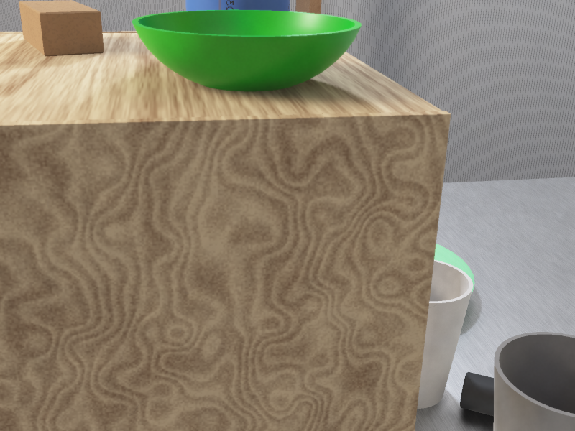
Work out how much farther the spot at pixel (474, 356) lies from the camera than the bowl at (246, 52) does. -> Roughly 33.1 centimetres.
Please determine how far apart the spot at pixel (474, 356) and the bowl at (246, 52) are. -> Close to 43.1 centimetres.
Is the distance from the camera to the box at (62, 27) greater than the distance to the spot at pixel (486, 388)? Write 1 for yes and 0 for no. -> 0
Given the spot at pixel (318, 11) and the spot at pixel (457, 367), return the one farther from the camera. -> That's the spot at pixel (318, 11).
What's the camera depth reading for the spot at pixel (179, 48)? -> Maybe 29.3 centimetres.
